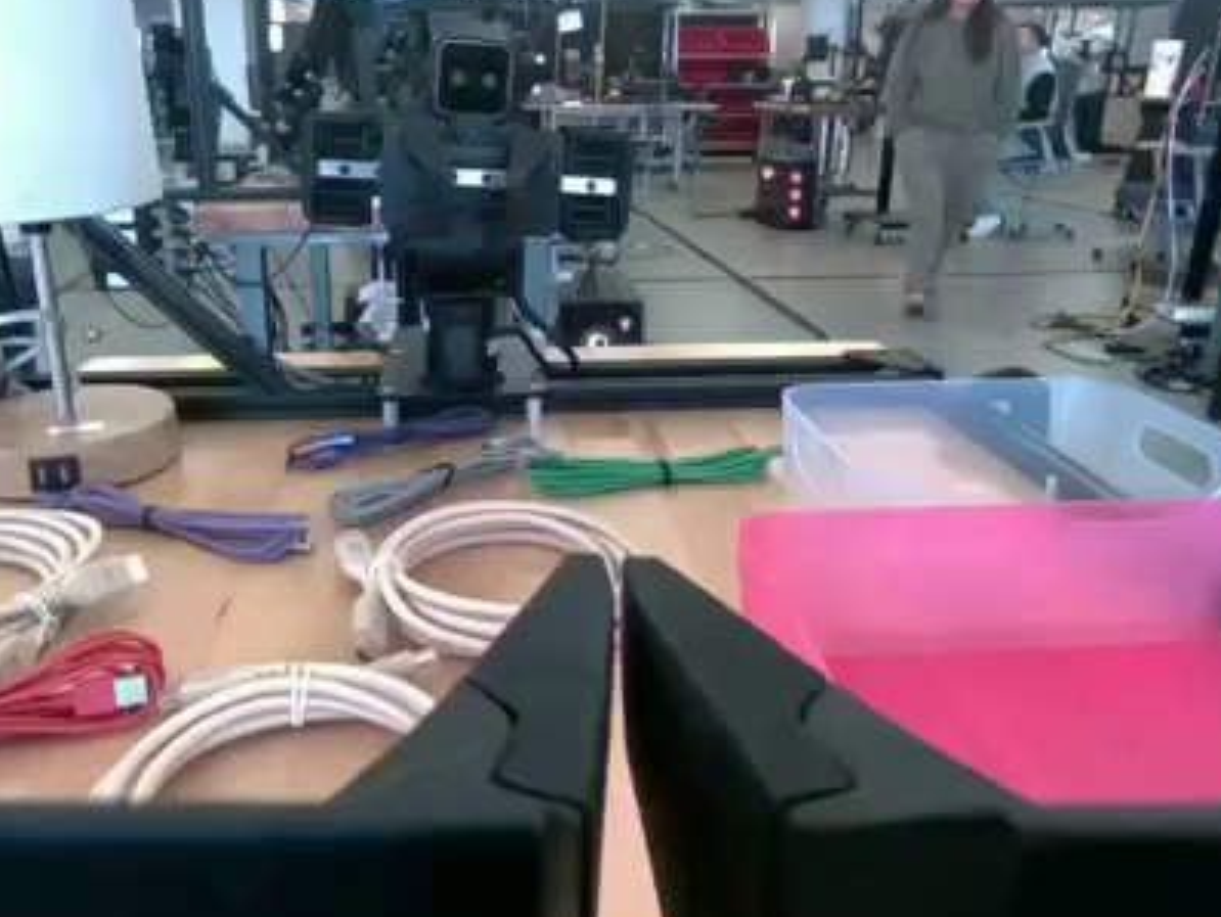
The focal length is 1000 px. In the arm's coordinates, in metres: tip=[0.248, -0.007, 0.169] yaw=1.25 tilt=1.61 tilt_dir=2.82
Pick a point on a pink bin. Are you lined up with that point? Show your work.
Pink bin: pixel (1084, 648)
Where the gripper would land if lowered straight down: below the image
Offset right in the image: about 0.240 m
Offset up in the image: about 0.298 m
Image right, in the arm's axes = (cos(yaw), sin(yaw)) = (cos(1.25), sin(1.25)) = (0.315, 0.949)
Image up, in the arm's axes = (-sin(yaw), cos(yaw)) = (-0.949, 0.315)
Move = offset right * image right + offset up * image up = 0.240 * (0.315, 0.949) + 0.298 * (-0.949, 0.315) = (-0.207, 0.322) m
Target = tip + move = (0.248, -0.007) + (-0.207, 0.322) = (0.041, 0.315) m
Distance to move = sqrt((-0.207)^2 + 0.322^2) = 0.383 m
Lined up (within 0.02 m)? 0.383 >= 0.02, so no
